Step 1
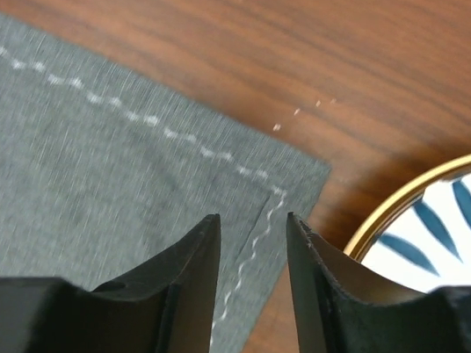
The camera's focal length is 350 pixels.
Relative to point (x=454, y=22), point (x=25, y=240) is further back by 34 mm.
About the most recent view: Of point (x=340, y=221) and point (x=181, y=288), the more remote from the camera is point (x=340, y=221).
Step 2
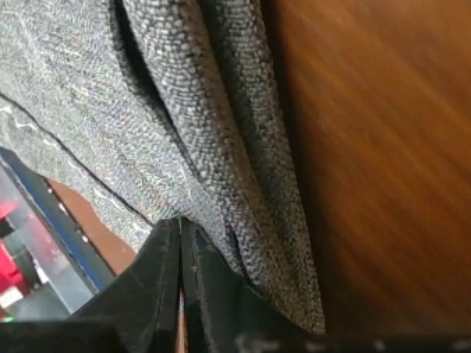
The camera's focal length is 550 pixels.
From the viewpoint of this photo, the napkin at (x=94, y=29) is 118 mm away.
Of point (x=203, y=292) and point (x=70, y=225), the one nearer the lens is point (x=203, y=292).
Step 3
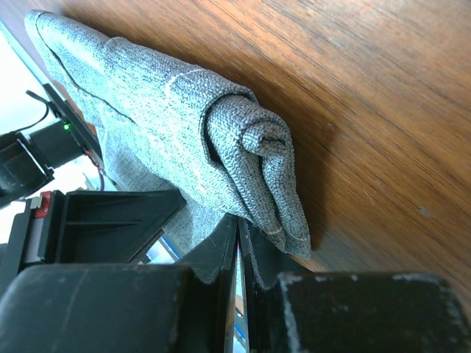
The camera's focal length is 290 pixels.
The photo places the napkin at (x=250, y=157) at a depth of 92 mm.
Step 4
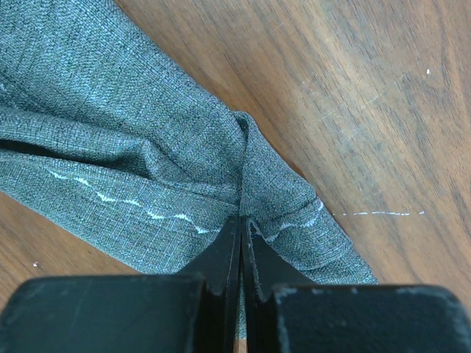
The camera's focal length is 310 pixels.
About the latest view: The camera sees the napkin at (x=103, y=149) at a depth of 130 mm.
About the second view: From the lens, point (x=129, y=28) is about 112 mm away.
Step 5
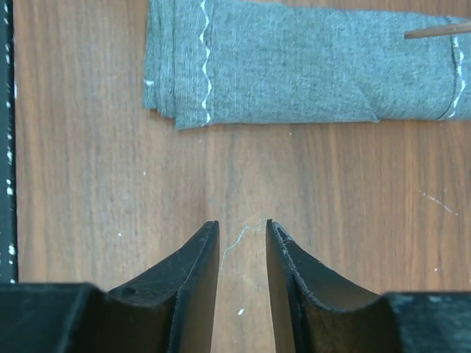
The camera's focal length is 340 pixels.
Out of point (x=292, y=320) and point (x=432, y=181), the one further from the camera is point (x=432, y=181).
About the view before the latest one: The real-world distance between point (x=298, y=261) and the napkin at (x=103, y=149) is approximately 99 mm.
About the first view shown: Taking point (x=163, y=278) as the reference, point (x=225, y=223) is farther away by 127 mm.
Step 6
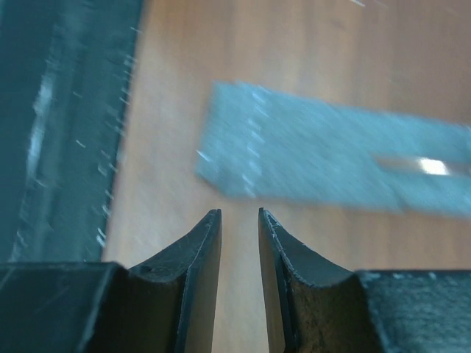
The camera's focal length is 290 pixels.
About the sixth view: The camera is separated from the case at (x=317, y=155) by 233 mm.
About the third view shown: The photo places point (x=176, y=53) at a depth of 123 mm.
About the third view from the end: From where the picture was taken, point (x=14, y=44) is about 129 mm away.
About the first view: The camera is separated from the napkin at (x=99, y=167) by 207 mm.
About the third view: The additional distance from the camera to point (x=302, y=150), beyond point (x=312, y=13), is 29 mm.
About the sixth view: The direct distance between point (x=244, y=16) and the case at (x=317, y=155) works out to 148 mm.
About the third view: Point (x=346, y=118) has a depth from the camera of 77 mm.
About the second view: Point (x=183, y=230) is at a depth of 133 mm.
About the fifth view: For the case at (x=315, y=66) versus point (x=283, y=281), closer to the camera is point (x=283, y=281).
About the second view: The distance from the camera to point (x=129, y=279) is 98 mm.
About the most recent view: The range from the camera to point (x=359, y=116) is 243 mm.
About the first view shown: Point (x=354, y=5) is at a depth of 185 mm.
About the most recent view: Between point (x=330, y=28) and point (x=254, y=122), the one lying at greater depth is point (x=330, y=28).
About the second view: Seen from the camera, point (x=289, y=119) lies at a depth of 88 mm.
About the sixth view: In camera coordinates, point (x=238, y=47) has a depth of 263 mm.
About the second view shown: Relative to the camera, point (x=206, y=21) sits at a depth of 85 mm.
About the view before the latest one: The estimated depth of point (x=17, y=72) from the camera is 242 mm.
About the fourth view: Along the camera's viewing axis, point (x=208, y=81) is 136 mm out.
